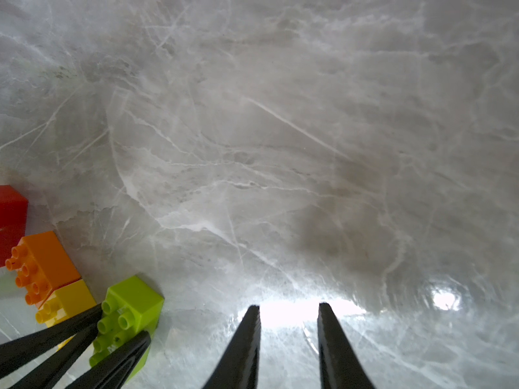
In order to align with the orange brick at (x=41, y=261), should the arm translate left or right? left
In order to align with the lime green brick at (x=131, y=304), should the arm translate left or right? left
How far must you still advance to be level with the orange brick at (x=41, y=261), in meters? 0.069
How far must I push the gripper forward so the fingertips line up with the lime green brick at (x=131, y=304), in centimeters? 3.5
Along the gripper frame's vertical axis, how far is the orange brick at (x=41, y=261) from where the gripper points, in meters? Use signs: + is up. -0.035
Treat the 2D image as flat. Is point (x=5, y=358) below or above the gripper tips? below
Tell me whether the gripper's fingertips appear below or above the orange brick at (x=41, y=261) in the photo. below
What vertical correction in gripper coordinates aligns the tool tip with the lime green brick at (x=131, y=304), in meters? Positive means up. -0.038
